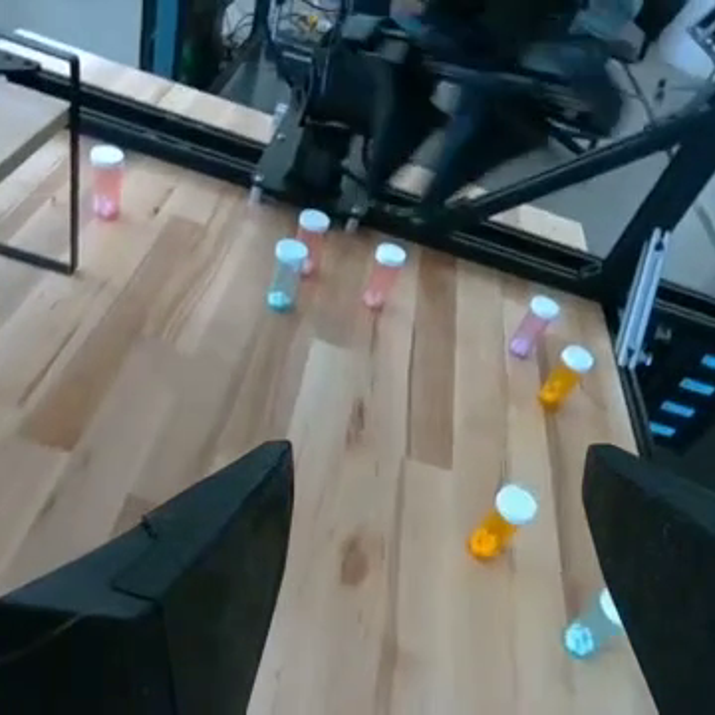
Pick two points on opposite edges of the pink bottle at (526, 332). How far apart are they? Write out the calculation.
Real span ≈ 6.4 cm
Endpoints: (512, 352), (550, 300)
Span in the image = √((550 - 512)² + (352 - 300)²) = 64 px
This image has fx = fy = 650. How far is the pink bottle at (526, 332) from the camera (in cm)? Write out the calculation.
Depth = focal length × real span / span in the image = 650 × 6.4 / 64 = 65.0 cm
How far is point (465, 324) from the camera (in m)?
0.653
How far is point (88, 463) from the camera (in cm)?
42.1
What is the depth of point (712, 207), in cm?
334.5
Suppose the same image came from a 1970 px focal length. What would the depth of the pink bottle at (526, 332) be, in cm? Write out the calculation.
Depth = focal length × real span / span in the image = 1970 × 6.4 / 64 = 197.0 cm
